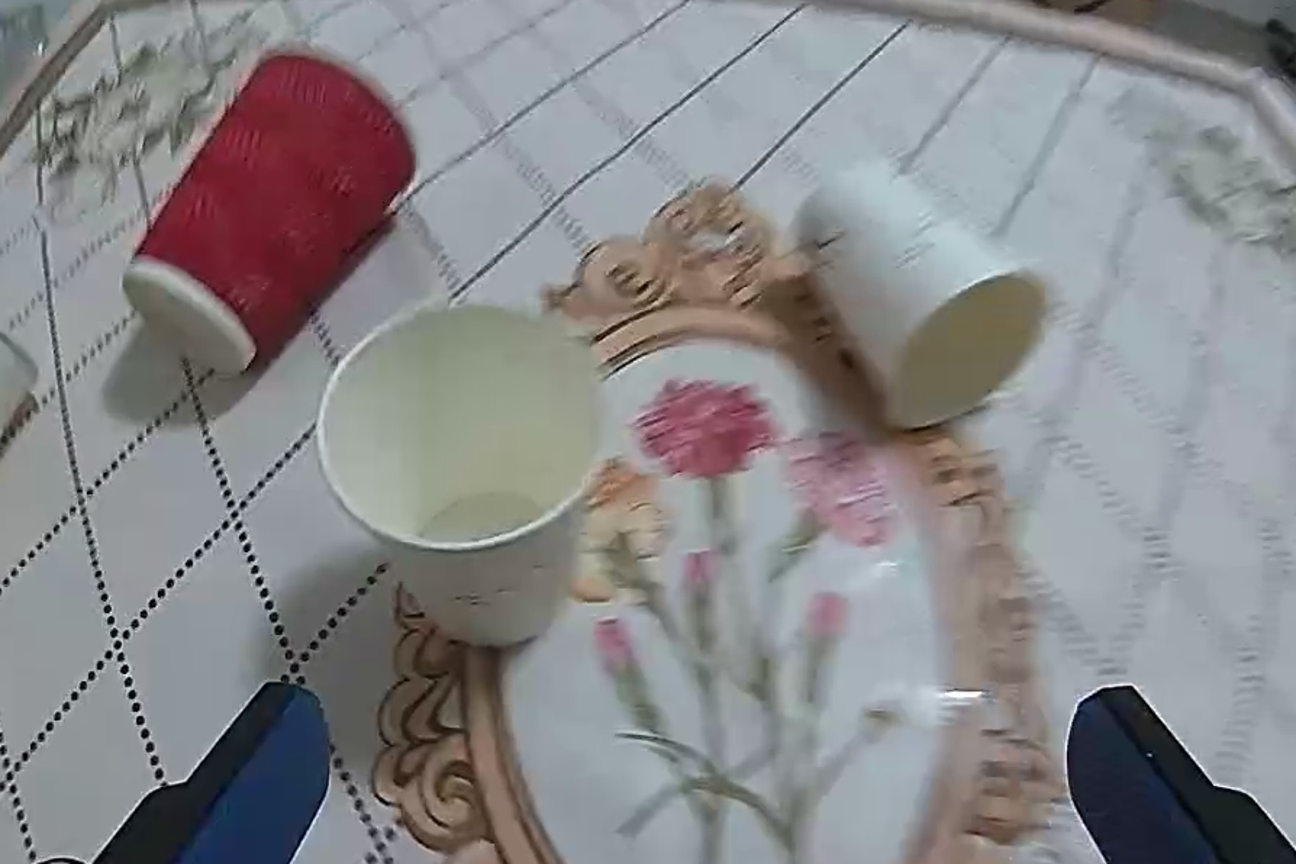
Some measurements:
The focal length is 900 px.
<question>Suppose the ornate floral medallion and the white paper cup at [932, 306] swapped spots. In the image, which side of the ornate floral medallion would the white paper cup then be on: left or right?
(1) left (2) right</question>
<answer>(1) left</answer>
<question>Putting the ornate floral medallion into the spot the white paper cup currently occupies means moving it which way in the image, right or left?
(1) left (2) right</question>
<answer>(2) right</answer>
